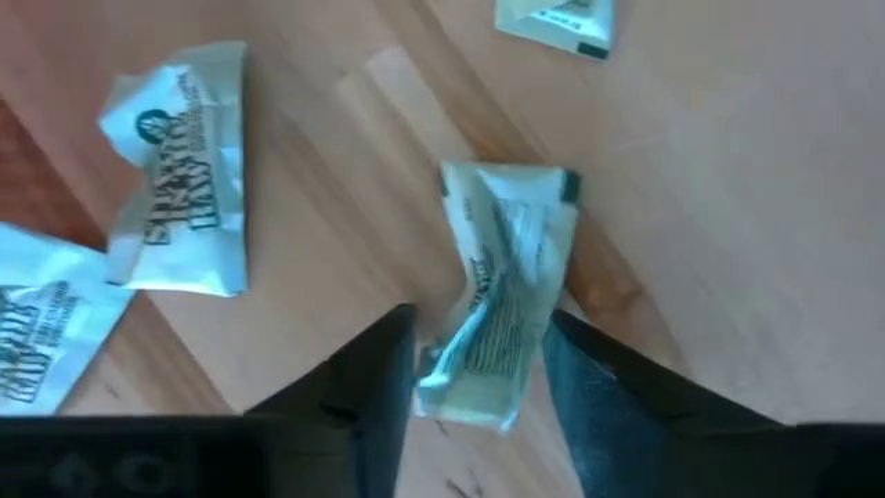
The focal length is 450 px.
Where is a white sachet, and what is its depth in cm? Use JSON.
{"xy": [170, 123], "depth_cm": 10.3}
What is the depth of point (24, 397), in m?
0.113
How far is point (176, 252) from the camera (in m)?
0.105
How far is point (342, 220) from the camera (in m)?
0.109
